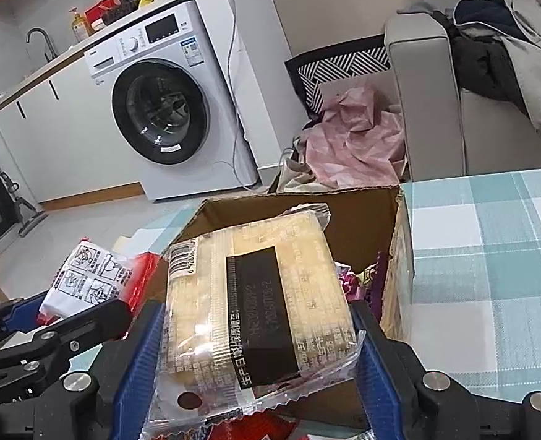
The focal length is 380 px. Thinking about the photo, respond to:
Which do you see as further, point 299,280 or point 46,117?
point 46,117

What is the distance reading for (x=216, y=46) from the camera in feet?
4.958

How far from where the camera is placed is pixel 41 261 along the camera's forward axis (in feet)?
6.319

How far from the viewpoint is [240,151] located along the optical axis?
5.904ft

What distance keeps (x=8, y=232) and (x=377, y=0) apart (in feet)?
9.693

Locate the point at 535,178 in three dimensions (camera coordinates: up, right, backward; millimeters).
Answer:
(56, 370, -433)

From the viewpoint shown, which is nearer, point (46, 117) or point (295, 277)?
point (295, 277)

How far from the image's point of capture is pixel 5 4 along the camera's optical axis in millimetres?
2145

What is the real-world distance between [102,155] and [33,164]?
0.761 metres

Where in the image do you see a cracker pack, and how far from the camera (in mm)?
(256,314), 116 mm

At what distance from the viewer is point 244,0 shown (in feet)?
4.974

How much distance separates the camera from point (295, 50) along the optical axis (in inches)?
80.75

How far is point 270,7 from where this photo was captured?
69.60 inches

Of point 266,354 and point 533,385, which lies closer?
point 266,354

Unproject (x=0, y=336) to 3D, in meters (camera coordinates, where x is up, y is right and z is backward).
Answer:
(-0.079, -0.180, -0.198)

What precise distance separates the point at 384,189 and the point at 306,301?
22.4 centimetres

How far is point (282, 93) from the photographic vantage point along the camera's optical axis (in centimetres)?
180.9

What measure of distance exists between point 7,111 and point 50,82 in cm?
60.3
